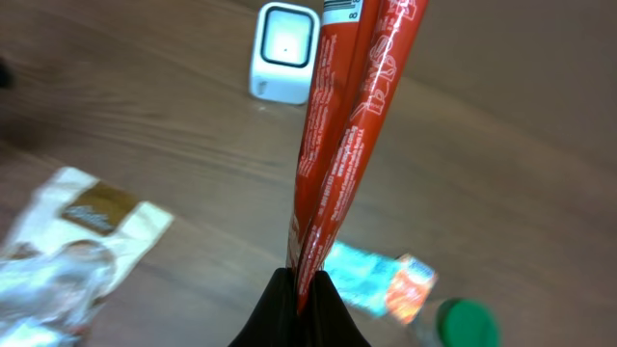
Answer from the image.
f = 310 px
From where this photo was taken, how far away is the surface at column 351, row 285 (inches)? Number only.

15.6

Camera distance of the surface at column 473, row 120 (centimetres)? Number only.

54.8

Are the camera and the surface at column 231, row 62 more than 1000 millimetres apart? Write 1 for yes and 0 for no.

0

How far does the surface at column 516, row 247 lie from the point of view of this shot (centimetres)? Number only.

47.7

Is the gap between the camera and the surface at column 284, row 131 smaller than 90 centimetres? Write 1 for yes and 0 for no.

1

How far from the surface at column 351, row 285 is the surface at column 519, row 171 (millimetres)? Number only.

362

